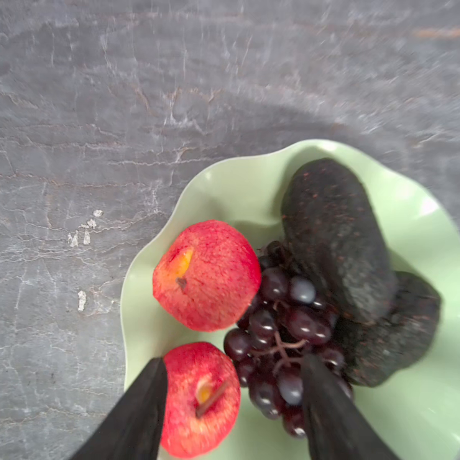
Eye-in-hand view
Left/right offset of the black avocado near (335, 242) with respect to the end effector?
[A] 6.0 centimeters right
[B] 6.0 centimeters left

[A] 6.0 centimeters right

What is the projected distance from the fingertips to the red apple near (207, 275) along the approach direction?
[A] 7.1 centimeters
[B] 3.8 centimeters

[B] 3.8 centimeters

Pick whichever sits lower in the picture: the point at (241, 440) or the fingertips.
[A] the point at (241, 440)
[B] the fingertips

[A] the point at (241, 440)

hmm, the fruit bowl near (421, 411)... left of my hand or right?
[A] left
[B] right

[B] right

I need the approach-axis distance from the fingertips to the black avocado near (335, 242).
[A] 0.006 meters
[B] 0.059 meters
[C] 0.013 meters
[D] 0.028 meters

[B] 0.059 meters

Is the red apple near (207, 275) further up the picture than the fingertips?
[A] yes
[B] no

[A] yes

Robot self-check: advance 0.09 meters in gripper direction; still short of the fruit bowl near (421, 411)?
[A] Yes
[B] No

[B] No

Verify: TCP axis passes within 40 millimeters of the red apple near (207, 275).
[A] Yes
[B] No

[A] Yes

